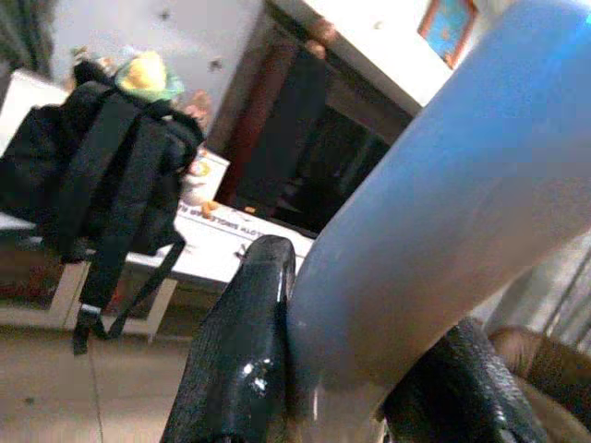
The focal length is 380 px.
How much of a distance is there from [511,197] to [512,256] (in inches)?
0.50

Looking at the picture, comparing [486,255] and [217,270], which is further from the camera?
[217,270]

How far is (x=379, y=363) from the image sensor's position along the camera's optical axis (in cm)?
6.2

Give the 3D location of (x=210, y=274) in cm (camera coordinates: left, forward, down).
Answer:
(16.9, 74.1, 11.3)

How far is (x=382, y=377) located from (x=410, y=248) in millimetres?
23

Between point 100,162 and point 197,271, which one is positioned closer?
point 100,162

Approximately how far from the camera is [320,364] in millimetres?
62

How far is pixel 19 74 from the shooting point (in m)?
1.02

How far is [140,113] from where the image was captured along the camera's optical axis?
0.54 metres

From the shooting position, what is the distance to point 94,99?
20.20 inches

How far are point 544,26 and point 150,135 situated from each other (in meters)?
0.55

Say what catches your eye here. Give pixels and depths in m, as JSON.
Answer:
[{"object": "smooth blue handle", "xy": [444, 202], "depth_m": 0.064}]

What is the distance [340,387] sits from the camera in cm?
6.4

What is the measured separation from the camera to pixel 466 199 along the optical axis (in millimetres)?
63

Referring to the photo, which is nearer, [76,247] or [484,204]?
[484,204]

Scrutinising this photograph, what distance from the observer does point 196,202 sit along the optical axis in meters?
0.75

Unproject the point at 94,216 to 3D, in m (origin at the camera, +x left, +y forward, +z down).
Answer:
(0.294, 0.545, -0.002)

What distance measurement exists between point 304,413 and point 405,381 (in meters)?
0.02
